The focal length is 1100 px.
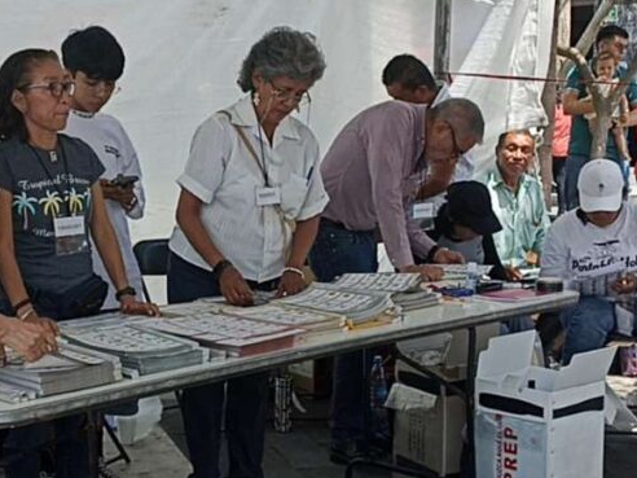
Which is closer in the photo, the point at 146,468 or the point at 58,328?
the point at 58,328

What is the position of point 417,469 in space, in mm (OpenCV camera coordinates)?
(351, 820, 3913)

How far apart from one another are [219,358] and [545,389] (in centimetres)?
130

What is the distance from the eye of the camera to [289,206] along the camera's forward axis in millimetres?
3513

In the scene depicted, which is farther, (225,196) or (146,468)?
(146,468)

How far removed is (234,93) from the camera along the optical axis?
4995mm

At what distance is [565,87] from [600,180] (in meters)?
3.37

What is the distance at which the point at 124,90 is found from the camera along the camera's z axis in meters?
4.68

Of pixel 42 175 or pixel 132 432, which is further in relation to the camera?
pixel 132 432

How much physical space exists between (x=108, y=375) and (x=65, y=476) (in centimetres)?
46

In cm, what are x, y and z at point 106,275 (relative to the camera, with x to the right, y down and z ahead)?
(-69, 12, 355)

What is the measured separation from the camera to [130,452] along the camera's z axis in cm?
446

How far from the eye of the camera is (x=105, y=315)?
3126 mm

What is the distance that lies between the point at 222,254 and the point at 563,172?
4326 millimetres

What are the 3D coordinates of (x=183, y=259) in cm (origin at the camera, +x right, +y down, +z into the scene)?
(-44, 7, 355)

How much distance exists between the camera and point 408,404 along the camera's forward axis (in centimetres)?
387

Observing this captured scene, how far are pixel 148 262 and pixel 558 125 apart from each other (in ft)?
14.9

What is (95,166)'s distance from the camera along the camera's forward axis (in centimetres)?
311

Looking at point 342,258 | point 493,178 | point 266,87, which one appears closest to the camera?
point 266,87

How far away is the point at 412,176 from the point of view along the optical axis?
13.4 feet

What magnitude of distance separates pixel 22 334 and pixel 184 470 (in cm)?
208

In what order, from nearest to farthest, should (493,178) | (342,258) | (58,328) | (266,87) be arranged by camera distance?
(58,328) < (266,87) < (342,258) < (493,178)

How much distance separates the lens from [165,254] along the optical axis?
469cm
